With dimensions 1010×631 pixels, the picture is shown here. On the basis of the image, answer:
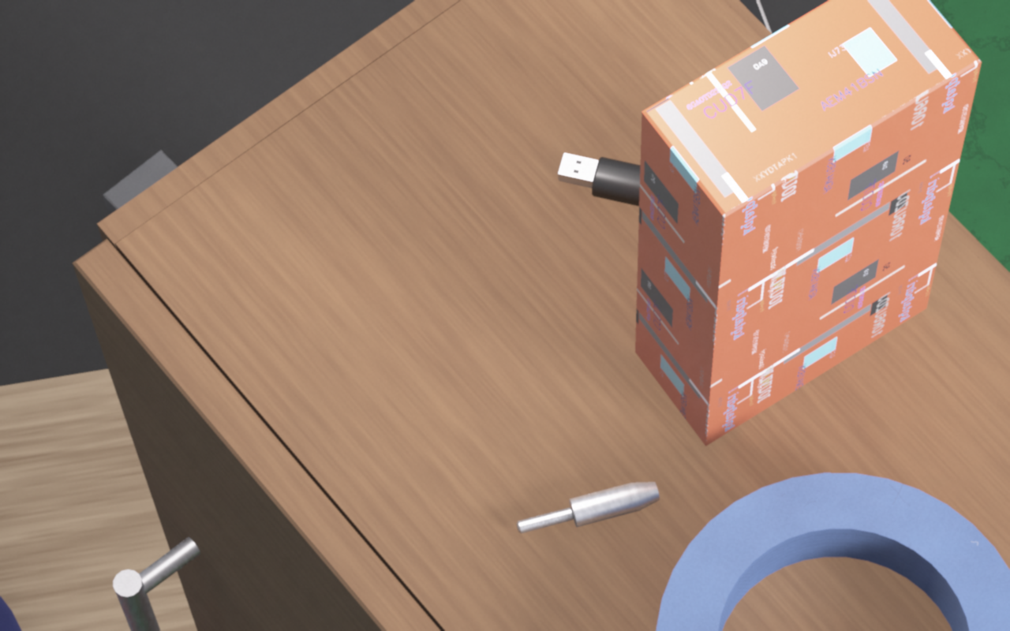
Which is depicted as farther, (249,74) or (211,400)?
(249,74)

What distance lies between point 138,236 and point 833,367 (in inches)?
9.11

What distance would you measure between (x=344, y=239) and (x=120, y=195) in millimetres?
617

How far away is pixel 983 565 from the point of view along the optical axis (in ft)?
3.088

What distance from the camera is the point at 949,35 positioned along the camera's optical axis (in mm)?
865

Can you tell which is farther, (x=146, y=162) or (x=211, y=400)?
(x=146, y=162)

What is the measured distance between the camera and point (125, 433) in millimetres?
1586

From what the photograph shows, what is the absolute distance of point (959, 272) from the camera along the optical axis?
101.0 cm

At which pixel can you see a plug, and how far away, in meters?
(603, 177), 1.015 meters

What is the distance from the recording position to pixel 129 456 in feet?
5.185

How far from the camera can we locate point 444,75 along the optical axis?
3.435 ft

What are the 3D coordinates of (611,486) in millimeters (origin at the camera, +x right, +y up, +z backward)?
(33, -54, -981)

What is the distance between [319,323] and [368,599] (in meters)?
0.097

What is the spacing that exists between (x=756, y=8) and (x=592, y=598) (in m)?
0.762

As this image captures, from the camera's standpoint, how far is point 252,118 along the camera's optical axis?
1.041 m

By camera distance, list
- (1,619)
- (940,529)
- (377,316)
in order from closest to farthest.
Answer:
1. (940,529)
2. (377,316)
3. (1,619)

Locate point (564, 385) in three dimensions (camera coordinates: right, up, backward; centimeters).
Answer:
(1.9, -2.2, -99.7)

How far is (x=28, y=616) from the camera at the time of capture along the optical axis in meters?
1.545
